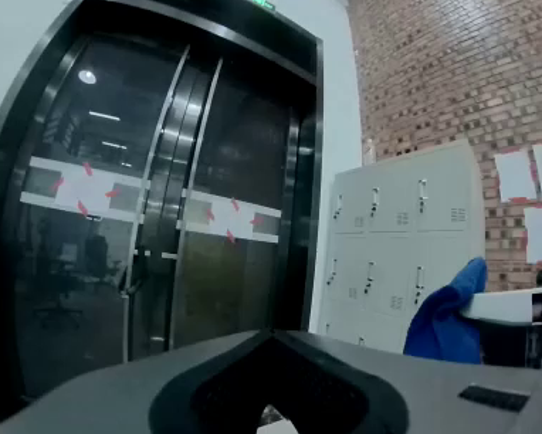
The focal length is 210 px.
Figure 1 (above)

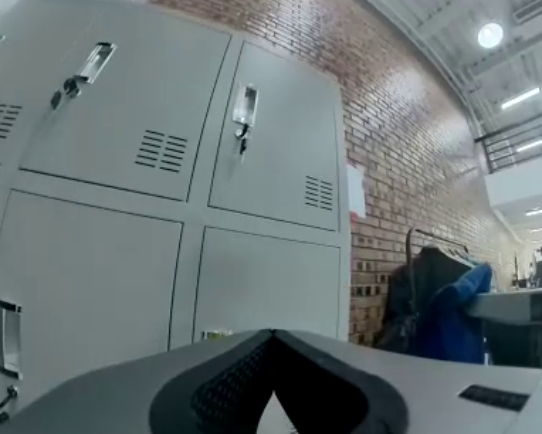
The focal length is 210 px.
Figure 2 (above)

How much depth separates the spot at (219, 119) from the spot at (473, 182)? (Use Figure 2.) About 212 centimetres.
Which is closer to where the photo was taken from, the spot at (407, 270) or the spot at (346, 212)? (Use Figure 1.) The spot at (407, 270).
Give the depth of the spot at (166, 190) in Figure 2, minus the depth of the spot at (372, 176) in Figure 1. -94 centimetres.
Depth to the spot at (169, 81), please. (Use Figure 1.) About 108 centimetres.
